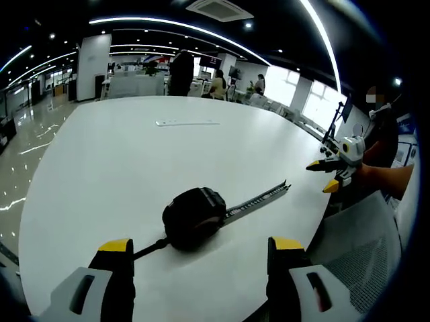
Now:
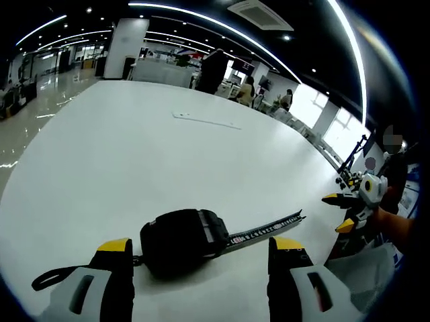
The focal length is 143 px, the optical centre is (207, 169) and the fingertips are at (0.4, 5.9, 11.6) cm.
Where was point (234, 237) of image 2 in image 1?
[232, 210]
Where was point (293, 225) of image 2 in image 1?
[281, 194]
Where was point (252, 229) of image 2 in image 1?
[245, 202]
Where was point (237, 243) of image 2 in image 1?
[234, 214]
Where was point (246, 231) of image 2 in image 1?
[241, 204]
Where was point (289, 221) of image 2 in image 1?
[276, 191]
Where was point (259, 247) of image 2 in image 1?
[253, 216]
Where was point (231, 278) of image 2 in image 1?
[233, 245]
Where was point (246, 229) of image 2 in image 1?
[240, 203]
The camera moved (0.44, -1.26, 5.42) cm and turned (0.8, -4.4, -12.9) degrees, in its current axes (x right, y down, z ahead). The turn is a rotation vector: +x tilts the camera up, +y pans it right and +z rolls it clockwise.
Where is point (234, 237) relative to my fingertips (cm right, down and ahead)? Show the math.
Match in image 1: (232, 210)
Lens distortion: too large to triangulate
Depth by eye ≈ 19.3 cm
Right of the camera ≈ 4.0 cm
Down from the camera ≈ 10.2 cm
Offset = (right, down, depth) − fingertips = (4.0, 10.2, 19.3) − (0.4, 5.9, 11.6) = (3.6, 4.3, 7.7) cm
Is that point where the fingertips would close? no
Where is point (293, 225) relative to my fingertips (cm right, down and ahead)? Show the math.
Match in image 1: (281, 194)
Lens distortion: too large to triangulate
Depth by eye ≈ 26.3 cm
Right of the camera ≈ 19.4 cm
Down from the camera ≈ 12.8 cm
Offset = (right, down, depth) − fingertips = (19.4, 12.8, 26.3) − (0.4, 5.9, 11.6) = (19.0, 6.9, 14.7) cm
Is that point where the fingertips would close? no
